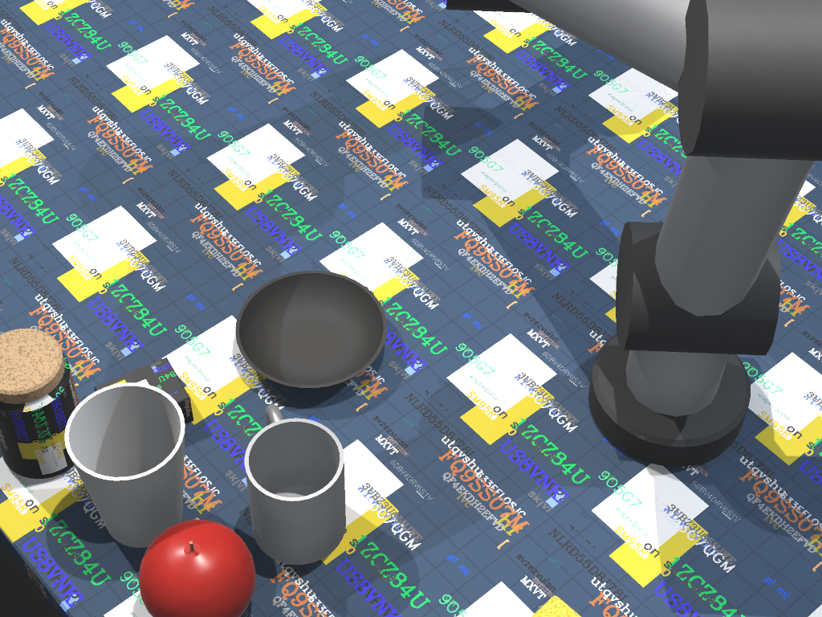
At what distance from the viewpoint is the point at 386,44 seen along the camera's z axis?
1.496 metres

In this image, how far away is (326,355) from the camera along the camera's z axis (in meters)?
1.237

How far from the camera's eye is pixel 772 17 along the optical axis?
80.6 cm

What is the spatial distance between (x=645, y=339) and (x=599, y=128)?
0.397 meters

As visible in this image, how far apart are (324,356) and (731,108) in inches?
20.28

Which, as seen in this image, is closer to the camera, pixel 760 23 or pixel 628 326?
pixel 760 23

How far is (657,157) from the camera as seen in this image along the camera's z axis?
4.590 ft

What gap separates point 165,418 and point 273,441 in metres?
0.080

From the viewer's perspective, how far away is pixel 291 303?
1265 millimetres

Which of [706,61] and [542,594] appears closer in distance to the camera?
[706,61]

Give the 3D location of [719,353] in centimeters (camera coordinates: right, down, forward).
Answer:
(22.6, 3.3, 109.2)

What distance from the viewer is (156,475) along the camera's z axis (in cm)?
104.0

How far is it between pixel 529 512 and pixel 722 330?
209 mm

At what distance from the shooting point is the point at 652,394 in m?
1.156

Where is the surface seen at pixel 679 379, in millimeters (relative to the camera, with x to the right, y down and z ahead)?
(204, 54, 1130)

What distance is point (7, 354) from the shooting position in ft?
3.589

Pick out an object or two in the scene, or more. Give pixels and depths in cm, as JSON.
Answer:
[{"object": "cup", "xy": [128, 447], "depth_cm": 112.5}, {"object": "mug", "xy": [295, 473], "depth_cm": 114.3}]
